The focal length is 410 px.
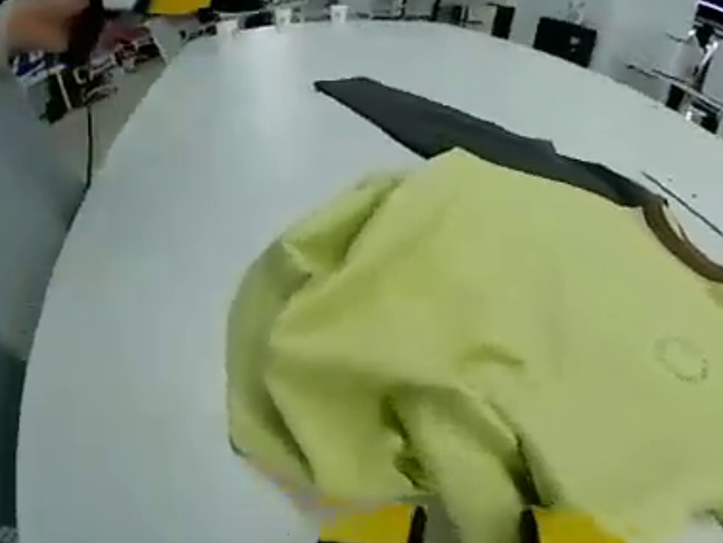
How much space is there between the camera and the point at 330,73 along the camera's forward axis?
0.605m

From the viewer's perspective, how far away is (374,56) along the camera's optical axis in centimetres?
73.9

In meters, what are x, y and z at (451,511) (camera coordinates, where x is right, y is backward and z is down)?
(0.024, -0.105, 0.073)

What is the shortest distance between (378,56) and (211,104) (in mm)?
397

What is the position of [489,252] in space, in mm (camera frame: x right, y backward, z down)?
(73, -224, -12)

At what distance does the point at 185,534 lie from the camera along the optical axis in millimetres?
114

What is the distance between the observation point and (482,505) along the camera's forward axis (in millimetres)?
103

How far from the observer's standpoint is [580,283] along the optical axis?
20.5 cm

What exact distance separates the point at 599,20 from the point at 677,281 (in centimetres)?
273.2

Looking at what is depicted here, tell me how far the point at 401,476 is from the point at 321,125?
35.9 centimetres

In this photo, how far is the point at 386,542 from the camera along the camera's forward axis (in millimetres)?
80

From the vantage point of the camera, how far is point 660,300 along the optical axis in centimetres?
19.6

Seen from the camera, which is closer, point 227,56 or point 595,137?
point 595,137

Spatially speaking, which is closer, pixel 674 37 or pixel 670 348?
pixel 670 348

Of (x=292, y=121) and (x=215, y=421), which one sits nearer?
(x=215, y=421)

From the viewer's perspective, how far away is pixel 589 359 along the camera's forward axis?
160 millimetres

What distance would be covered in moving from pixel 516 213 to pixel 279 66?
59.5 cm
